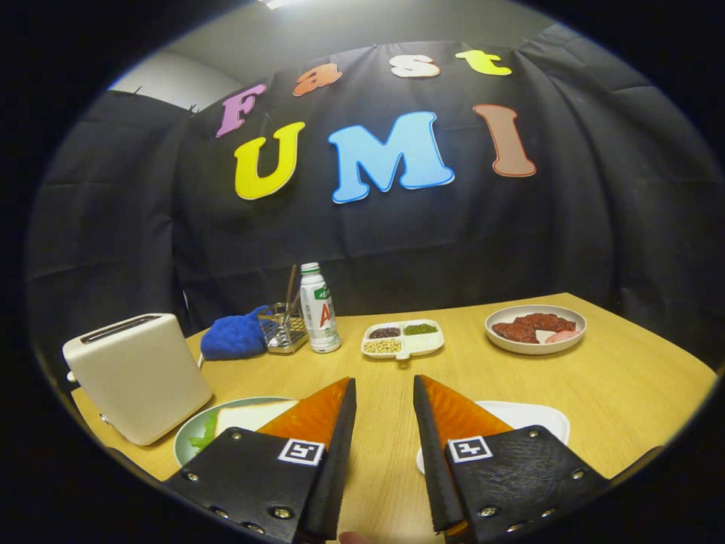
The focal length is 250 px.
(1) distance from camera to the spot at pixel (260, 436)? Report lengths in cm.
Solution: 6.6
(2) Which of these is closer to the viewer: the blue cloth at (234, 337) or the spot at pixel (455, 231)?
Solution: blue cloth at (234, 337)
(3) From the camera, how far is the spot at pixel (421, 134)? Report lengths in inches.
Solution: 23.4
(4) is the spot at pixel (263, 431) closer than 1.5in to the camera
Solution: No
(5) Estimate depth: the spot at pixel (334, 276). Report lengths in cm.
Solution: 72.8
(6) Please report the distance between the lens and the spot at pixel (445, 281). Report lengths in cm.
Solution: 64.9
